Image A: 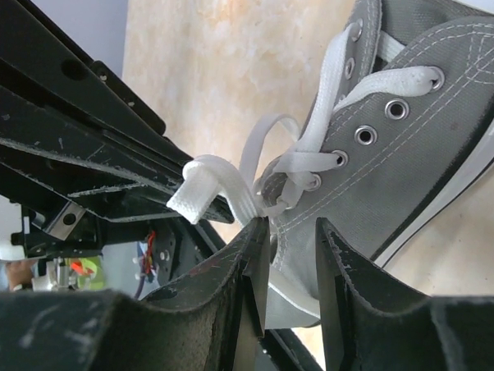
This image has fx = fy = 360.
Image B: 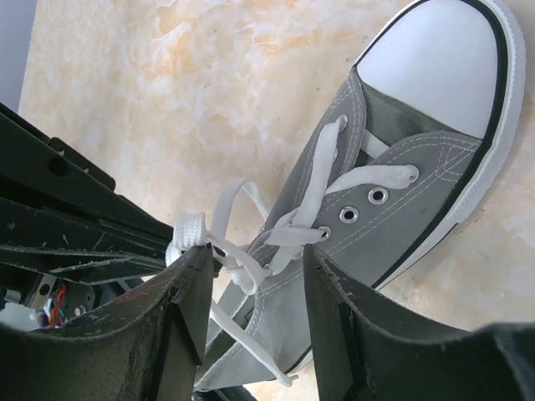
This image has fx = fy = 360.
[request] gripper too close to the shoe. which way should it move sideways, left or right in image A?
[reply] left
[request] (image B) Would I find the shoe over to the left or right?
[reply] right
